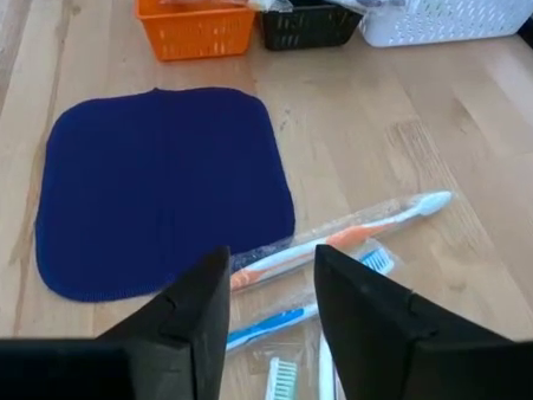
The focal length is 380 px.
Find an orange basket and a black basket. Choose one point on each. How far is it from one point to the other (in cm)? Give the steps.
Orange basket: at (203, 32), depth ≈ 35.4 cm
Black basket: at (319, 26), depth ≈ 36.6 cm
Gap in the image plane ≈ 11.1 cm
Depth gap = 36.6 - 35.4 = 1.2 cm
Total distance = √(gap in the image plane² + depth gap²) = √(11.1² + 1.2²) = 11.2 cm
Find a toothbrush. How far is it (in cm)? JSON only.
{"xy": [424, 205], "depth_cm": 28.0}
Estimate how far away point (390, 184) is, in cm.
30.0
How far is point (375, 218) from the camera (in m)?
0.282
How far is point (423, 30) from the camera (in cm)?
37.9
